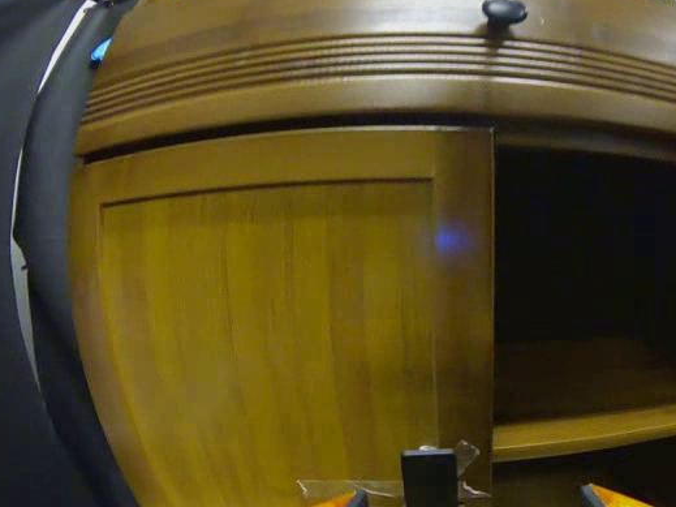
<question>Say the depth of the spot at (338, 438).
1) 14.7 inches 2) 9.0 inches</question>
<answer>2</answer>
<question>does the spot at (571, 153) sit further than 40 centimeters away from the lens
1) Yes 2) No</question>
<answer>2</answer>
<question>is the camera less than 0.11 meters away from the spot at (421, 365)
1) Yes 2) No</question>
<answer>2</answer>
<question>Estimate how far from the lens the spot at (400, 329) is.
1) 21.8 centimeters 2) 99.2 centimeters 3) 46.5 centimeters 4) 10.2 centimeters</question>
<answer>1</answer>
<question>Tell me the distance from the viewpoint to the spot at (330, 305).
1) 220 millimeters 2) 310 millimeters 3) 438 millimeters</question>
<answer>1</answer>
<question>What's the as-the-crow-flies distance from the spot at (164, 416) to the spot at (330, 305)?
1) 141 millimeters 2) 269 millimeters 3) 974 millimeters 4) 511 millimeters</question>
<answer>1</answer>
